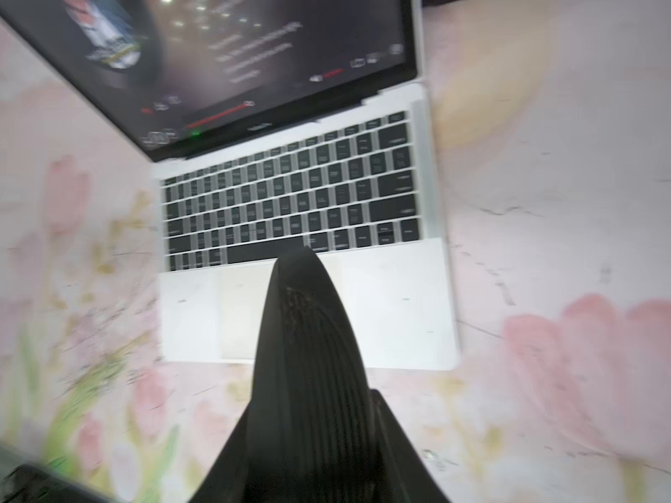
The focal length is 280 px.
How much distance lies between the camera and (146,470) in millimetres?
323

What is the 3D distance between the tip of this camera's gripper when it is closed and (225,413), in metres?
0.25

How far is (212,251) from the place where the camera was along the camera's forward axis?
0.29 m

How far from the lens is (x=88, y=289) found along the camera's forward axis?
363 mm

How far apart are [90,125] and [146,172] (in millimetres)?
138

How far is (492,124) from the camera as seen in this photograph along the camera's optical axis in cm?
22.6

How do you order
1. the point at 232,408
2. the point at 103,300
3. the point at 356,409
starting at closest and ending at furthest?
the point at 356,409, the point at 232,408, the point at 103,300

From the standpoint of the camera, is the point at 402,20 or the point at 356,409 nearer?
the point at 356,409

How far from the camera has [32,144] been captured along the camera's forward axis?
1.349 ft

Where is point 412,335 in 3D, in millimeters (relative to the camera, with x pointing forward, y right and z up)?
(232, 60, -62)

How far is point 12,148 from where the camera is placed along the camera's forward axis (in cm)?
42.8

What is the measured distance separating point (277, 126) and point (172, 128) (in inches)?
4.41

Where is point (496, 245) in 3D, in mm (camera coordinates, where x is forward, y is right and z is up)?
(224, 120, 5)

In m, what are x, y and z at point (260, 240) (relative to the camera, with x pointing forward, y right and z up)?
(0.275, -0.075, 0.011)

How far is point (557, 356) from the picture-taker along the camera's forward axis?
0.696ft

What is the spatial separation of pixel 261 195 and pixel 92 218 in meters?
0.28

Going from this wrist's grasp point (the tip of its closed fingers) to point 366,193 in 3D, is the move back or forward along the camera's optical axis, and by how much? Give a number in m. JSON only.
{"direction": "forward", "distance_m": 0.149}

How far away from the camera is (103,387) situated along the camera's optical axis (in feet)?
1.15

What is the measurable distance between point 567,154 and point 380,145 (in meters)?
0.13

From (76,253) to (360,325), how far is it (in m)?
0.42

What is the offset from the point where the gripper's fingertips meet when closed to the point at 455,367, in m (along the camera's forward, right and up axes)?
(0.134, 0.100, -0.035)

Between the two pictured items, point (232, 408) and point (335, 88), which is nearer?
point (335, 88)

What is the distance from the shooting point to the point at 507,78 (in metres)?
0.22

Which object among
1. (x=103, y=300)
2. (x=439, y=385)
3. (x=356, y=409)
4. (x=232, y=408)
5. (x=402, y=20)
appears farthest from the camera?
(x=103, y=300)

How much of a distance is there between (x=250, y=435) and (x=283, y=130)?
9.85 inches

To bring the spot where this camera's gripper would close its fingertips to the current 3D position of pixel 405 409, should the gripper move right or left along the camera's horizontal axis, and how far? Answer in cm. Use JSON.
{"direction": "right", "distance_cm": 6.5}

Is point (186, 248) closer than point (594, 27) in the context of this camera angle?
No
